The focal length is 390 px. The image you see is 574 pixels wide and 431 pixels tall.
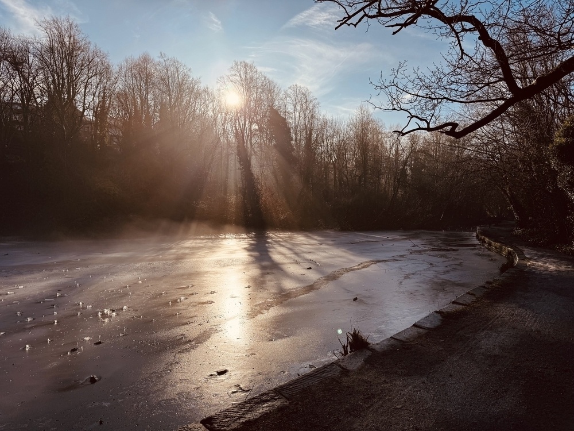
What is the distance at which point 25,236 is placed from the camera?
64.1ft

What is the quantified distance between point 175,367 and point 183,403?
82 centimetres

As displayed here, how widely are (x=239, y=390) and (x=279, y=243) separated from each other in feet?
48.6

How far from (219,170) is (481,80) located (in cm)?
3431

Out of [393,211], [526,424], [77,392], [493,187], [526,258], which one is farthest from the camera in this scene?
[393,211]

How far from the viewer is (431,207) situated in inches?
1153

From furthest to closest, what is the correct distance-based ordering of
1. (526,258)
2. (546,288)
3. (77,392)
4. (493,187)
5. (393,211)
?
1. (393,211)
2. (493,187)
3. (526,258)
4. (546,288)
5. (77,392)

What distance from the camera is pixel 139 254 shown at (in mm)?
13820

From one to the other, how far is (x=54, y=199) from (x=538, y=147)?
23.1m

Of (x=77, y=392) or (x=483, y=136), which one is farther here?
(x=483, y=136)

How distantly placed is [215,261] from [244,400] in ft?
30.4

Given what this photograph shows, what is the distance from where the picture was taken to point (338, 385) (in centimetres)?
300

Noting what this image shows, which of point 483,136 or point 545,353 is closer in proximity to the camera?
point 545,353

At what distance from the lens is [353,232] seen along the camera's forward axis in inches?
1013

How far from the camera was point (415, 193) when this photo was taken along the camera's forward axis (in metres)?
31.2

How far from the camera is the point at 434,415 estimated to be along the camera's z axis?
257 centimetres

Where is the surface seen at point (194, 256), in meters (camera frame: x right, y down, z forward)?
(-3.21, 1.41, 13.48)

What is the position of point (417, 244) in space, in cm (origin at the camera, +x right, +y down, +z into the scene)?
(597, 133, 1775)

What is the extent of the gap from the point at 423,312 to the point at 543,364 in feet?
8.79

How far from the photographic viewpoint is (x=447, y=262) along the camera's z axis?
11.8 meters

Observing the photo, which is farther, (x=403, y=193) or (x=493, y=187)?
(x=403, y=193)

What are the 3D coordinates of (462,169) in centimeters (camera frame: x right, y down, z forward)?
(564, -148, 1238)

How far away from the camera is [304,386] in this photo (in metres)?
3.00
